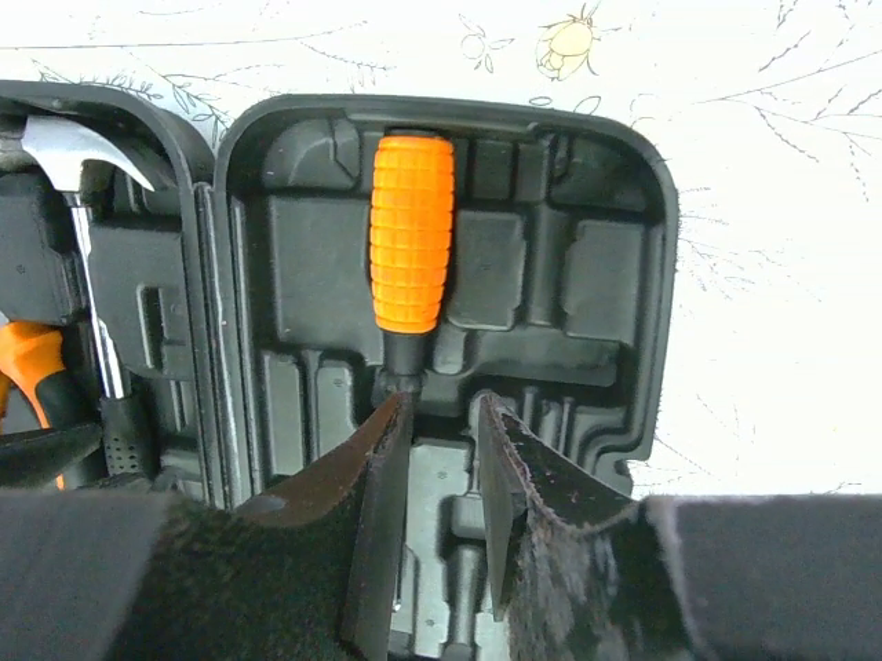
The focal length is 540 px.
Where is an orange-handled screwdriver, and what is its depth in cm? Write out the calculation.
Pixel: (411, 200)
Edges: (371, 260), (446, 264)
Span in the image = sqrt((446 - 371)^2 + (264 - 260)^2) = 75 px
Actual span: about 2.4 cm
Distance = focal length * actual span / span in the image = 540 * 2.4 / 75 = 17.3 cm
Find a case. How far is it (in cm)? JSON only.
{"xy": [234, 288], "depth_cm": 18.2}
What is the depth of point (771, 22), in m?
0.163
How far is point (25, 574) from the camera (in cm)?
3.1
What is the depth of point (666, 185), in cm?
16.2
